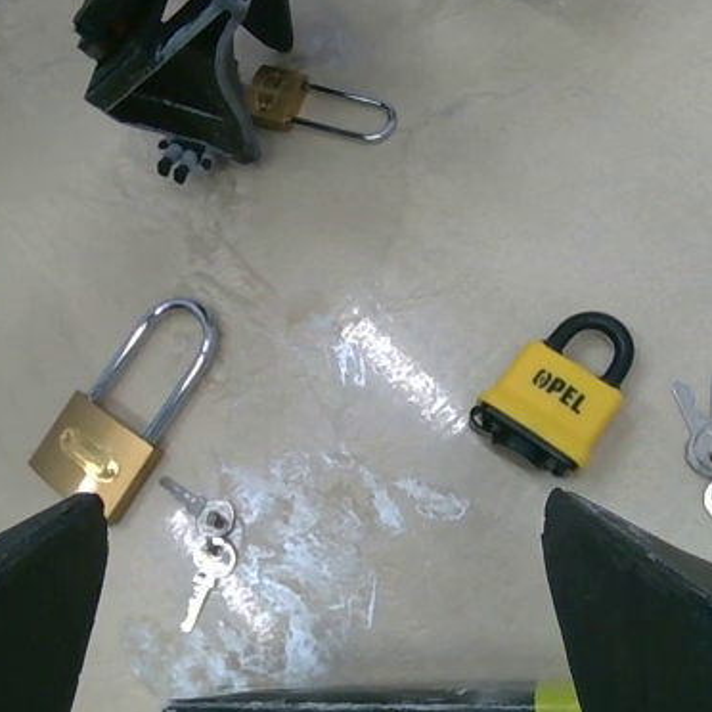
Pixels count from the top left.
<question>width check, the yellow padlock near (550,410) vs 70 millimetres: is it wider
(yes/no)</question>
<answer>No.</answer>
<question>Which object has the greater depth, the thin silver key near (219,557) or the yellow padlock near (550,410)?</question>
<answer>The thin silver key.</answer>
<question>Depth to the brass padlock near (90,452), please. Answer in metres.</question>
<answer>About 0.362 metres.</answer>
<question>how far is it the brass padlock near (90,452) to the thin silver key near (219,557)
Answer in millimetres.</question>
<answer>About 81 millimetres.</answer>
